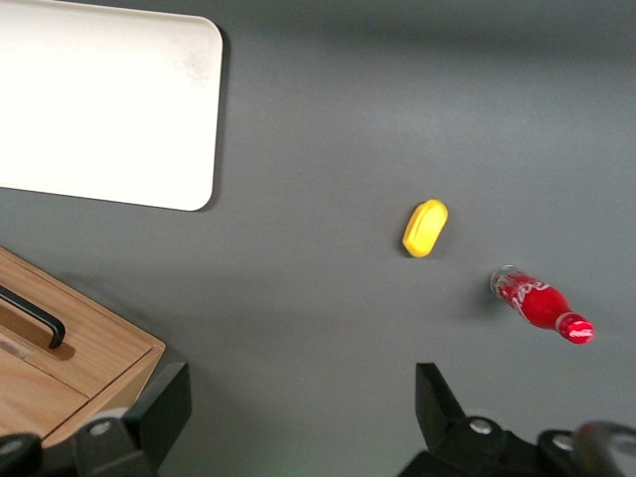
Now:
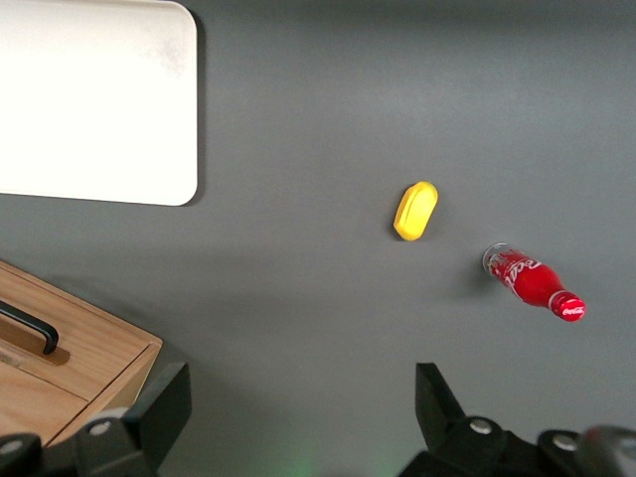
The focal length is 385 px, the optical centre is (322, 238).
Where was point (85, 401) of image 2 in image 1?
[86, 398]
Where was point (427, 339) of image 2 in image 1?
[431, 358]
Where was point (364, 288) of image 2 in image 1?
[370, 303]
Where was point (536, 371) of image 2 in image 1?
[541, 398]
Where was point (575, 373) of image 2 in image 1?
[582, 403]
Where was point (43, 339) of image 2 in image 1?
[50, 333]
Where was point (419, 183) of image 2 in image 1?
[430, 201]
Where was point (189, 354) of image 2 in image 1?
[191, 359]
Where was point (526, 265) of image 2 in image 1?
[533, 287]
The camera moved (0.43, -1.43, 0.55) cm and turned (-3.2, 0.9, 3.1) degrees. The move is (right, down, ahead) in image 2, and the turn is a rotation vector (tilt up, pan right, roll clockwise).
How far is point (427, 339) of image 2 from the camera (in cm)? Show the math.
Match in image 1: (431, 358)
Lens distortion: small
Without the rotation = (431, 358) rotated by (3.2, -0.9, -3.1) degrees = (429, 329)
Parallax in y = 329 - 339 = -10 px
Pixels from centre = 329 - 238 = 91 px
Depth = (focal length × move down - pixels from centre × move ahead) / parallax = (385 × (-1.43) - 91 × 0.55) / (-10) = (-550.55 - 50.05) / (-10) = -600.6 / (-10) = 60.1 cm
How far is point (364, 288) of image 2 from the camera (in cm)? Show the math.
Match in image 1: (370, 303)
Lens distortion: small
Without the rotation = (370, 303) rotated by (3.2, -0.9, -3.1) degrees = (366, 278)
Parallax in y = 278 - 288 = -10 px
Pixels from centre = 278 - 238 = 40 px
Depth = (focal length × move down - pixels from centre × move ahead) / parallax = (385 × (-1.43) - 40 × 0.55) / (-10) = (-550.55 - 22) / (-10) = -572.55 / (-10) = 57.3 cm
